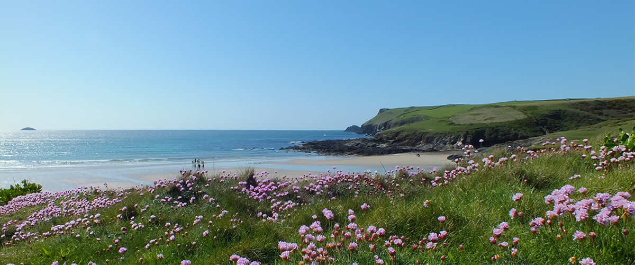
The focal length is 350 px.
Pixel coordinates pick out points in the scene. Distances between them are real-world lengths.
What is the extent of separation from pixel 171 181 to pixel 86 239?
2889mm

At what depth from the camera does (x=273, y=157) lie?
48094 millimetres

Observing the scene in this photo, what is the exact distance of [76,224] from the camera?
6.53 meters

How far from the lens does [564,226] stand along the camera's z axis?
329 centimetres

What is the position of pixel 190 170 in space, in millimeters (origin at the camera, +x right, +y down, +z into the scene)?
(-3513, 1059, 9750)

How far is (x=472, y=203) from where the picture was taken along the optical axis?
4.70m

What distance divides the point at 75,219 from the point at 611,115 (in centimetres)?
7619

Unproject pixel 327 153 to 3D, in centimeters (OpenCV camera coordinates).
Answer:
(142, 303, 5128)

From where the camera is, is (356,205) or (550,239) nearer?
(550,239)

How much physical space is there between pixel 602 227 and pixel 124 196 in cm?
960

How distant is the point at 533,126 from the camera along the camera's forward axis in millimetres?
54844

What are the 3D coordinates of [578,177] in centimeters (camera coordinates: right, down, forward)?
(410, 70, 554)

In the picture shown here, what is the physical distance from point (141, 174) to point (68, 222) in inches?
925

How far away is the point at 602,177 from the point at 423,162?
28205 millimetres

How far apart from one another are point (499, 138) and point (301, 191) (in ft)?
162

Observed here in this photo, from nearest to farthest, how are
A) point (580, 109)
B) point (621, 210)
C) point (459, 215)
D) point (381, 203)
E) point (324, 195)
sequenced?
point (621, 210) → point (459, 215) → point (381, 203) → point (324, 195) → point (580, 109)

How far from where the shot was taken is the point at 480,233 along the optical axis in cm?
369

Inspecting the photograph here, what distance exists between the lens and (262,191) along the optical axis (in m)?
7.69

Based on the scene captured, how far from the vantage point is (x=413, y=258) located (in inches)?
121

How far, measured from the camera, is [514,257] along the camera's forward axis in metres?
2.75

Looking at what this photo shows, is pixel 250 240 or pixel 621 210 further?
pixel 250 240

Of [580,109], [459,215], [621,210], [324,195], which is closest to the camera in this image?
[621,210]
